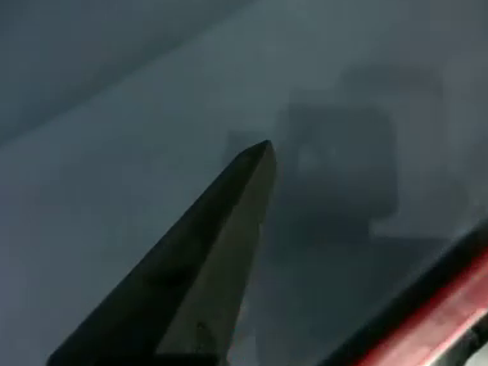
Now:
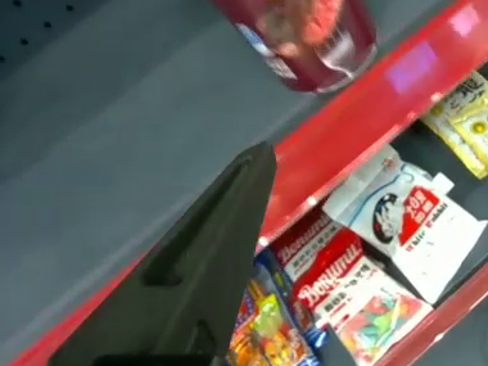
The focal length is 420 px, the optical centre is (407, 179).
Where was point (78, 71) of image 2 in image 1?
out of view
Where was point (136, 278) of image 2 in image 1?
on the gripper
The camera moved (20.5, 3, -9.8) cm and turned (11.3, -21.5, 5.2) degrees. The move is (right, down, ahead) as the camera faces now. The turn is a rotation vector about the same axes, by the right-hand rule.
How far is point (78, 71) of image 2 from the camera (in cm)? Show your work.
Match in image 1: out of view, so can't triangulate
Depth by eye ~ 34.4 cm
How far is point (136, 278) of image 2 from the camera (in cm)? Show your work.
Match in image 1: it moves with the camera, so can't triangulate
Depth by eye ~ 7.8 cm
